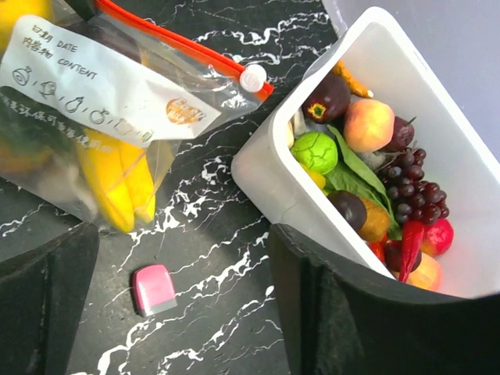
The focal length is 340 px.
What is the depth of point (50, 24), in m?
0.208
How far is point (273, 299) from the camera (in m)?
0.468
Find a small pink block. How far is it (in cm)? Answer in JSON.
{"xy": [152, 289], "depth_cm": 37.8}
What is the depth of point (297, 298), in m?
0.108
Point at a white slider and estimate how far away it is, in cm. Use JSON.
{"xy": [252, 76], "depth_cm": 22.2}
